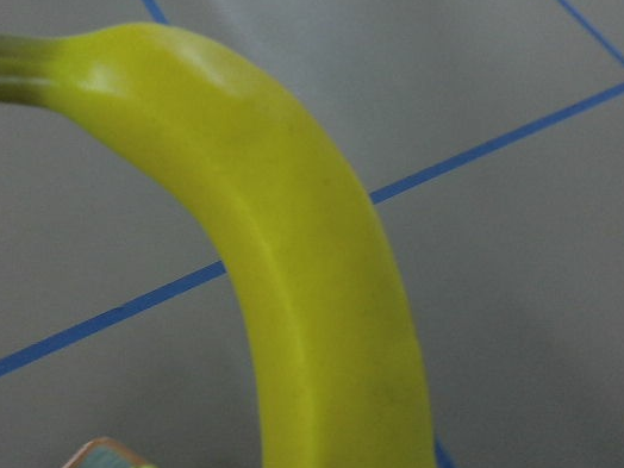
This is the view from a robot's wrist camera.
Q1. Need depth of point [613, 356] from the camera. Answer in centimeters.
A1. Point [613, 356] is at a depth of 42.5 cm.

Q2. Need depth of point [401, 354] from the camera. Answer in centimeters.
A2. Point [401, 354] is at a depth of 11.1 cm.

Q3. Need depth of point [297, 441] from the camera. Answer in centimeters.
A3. Point [297, 441] is at a depth of 10.9 cm.

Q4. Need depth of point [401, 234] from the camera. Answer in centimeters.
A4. Point [401, 234] is at a depth of 43.2 cm.

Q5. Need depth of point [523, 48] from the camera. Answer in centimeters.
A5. Point [523, 48] is at a depth of 56.2 cm.

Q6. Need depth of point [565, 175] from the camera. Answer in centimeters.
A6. Point [565, 175] is at a depth of 49.7 cm.

